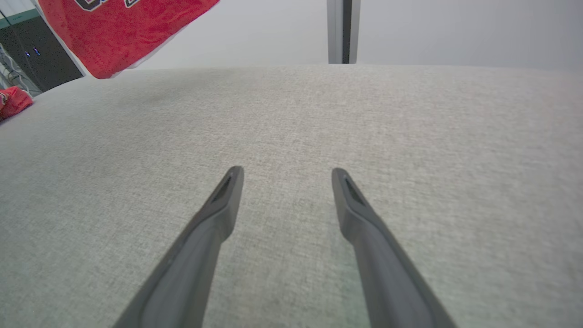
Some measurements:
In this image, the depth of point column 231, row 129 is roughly 19.1 cm.
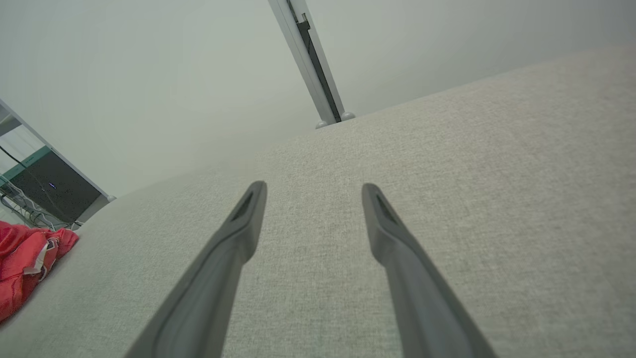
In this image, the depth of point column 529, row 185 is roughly 16.9 cm.
